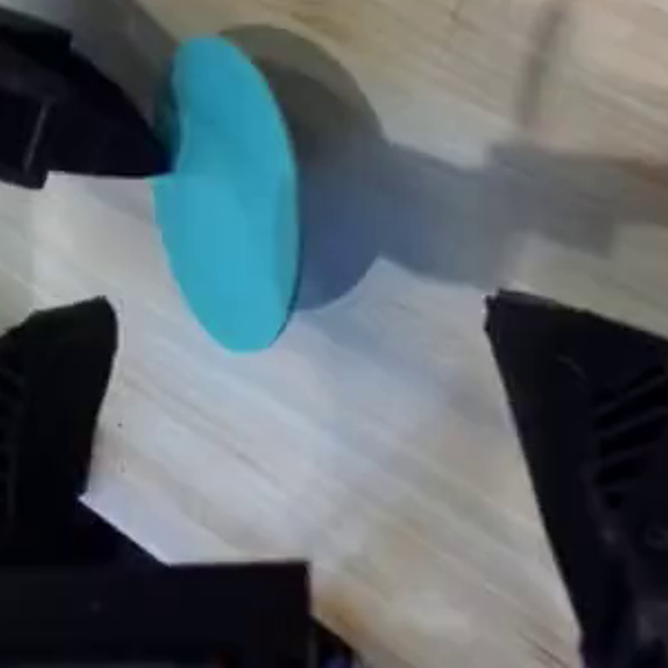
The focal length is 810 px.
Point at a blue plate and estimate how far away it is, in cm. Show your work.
Pixel: (225, 198)
Opposite edges: (218, 37), (234, 350)
Size in the image = sqrt((234 - 218)**2 + (350 - 37)**2) = 313 px
Real size ~ 11.4 cm
Distance = focal length * real size / size in the image = 810 * 11.4 / 313 = 29.5 cm
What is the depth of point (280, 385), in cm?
35.3
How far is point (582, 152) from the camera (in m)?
0.250
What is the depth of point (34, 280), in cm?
41.6
